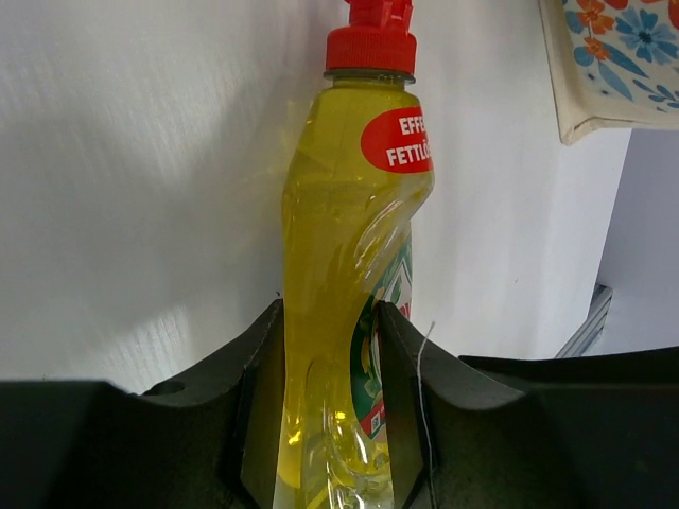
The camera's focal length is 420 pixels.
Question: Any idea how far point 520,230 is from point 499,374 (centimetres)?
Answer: about 16.1 cm

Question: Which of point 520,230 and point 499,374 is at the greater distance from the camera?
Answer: point 520,230

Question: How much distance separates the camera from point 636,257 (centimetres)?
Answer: about 58.1 cm

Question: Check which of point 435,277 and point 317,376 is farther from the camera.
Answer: point 435,277

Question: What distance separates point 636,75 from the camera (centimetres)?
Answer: about 23.0 cm

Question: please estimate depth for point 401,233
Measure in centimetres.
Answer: about 13.3 cm

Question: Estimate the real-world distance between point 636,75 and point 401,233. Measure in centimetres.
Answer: about 20.0 cm

